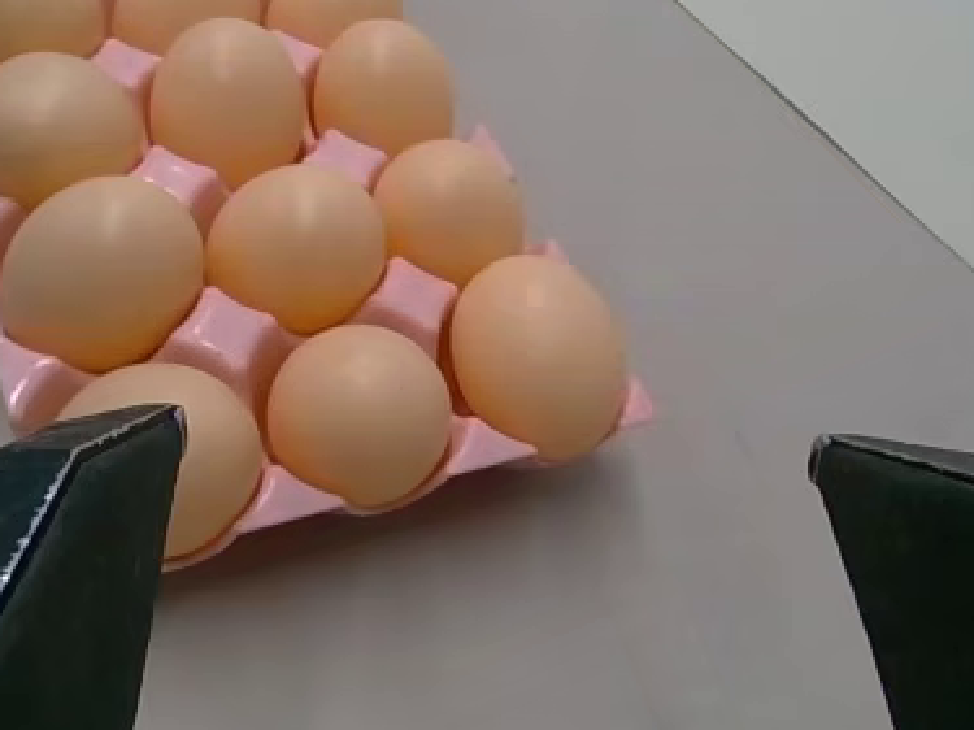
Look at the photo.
Question: Check whether the width of the egg near 359,401 is under 1.6 cm. Answer yes or no.
Answer: No

Question: what is distance of the egg near 359,401 to the camera
Answer: ~20.5 cm

